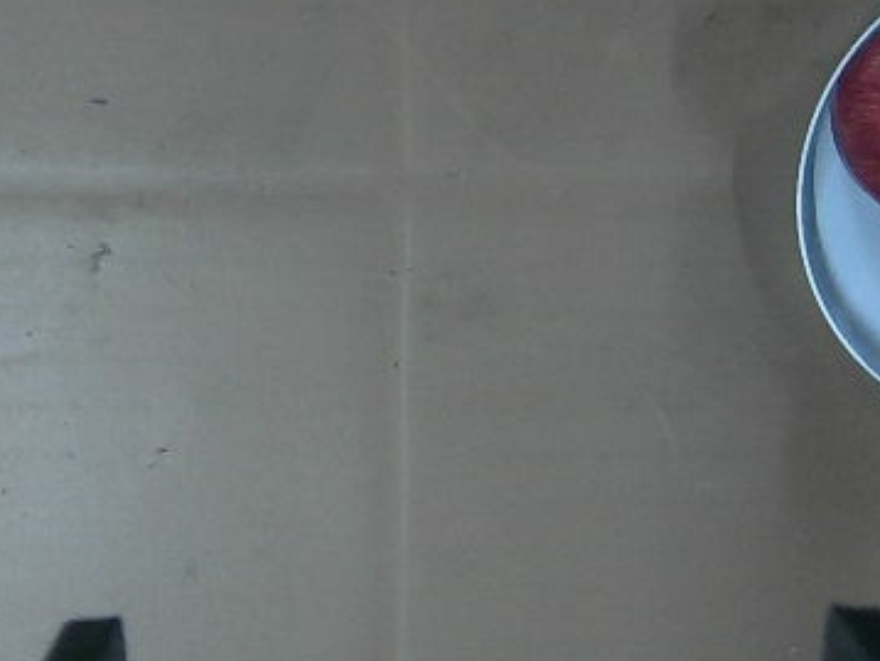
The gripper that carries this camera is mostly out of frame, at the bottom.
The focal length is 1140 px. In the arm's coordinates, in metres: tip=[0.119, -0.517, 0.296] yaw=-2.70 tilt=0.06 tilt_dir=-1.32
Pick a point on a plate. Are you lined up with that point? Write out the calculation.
Plate: pixel (856, 283)
Spot straight below the gripper: (413, 344)
Error right in the image ≈ 0.174 m
Error up in the image ≈ 0.021 m
Image right, in the arm's axes = (cos(yaw), sin(yaw)) = (cos(-2.70), sin(-2.70)) = (-0.904, -0.427)
Image up, in the arm's axes = (-sin(yaw), cos(yaw)) = (0.427, -0.904)
Move = error right · image right + error up · image up = 0.174 · (-0.904, -0.427) + 0.021 · (0.427, -0.904) = (-0.148, -0.093) m
New position = tip + move = (0.119, -0.517) + (-0.148, -0.093) = (-0.029, -0.610) m
Length of the move = √((-0.148)² + (-0.093)²) = 0.175 m
Lined up (within 0.02 m)? 0.175 ≥ 0.02, so no
